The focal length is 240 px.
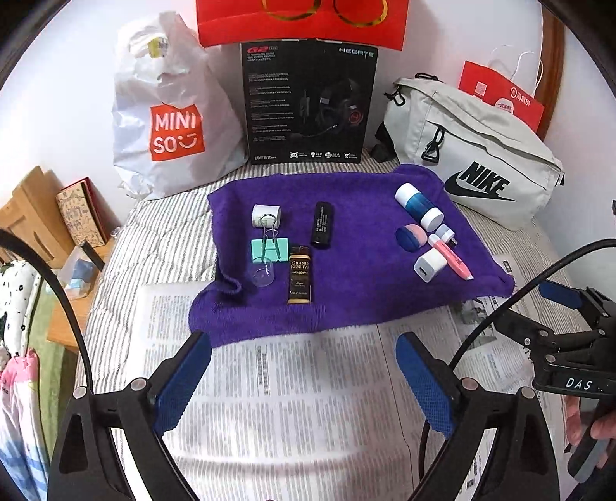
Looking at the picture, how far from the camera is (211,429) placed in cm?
15.2

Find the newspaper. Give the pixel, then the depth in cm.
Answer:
[292,406], 17.4 cm

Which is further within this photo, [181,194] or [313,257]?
[181,194]

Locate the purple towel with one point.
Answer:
[346,293]

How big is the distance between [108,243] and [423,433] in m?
0.815

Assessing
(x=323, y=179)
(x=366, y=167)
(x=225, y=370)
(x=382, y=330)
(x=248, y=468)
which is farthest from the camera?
(x=366, y=167)

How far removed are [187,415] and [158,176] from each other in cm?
33.7

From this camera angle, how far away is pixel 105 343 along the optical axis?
19.0cm

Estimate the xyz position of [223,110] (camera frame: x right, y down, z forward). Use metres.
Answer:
(-0.124, -0.210, 0.294)

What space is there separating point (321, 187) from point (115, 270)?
1.071 feet

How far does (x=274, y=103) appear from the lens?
33.0 centimetres

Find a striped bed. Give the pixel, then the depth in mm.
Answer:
[168,235], 302 mm

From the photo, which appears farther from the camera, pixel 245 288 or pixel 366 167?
pixel 366 167

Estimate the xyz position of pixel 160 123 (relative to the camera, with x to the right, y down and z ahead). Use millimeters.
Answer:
(-205, -184, 254)

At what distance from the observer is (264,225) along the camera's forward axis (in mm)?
291

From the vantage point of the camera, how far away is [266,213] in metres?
0.284

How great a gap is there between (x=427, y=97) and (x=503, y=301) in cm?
32.6

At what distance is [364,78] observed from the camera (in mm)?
303

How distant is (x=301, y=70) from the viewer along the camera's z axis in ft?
0.951

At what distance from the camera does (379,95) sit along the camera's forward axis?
390mm
